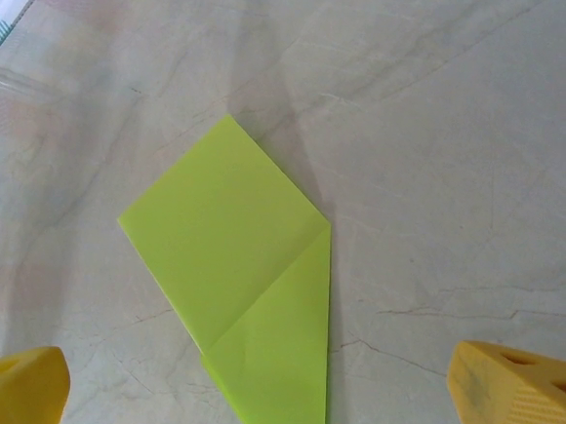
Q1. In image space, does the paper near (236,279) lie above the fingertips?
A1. Yes

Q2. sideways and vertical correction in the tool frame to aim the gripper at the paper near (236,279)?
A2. Left 0.010 meters, then down 0.043 meters

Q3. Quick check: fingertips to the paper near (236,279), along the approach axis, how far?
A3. 0.098 meters

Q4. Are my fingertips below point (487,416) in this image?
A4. No

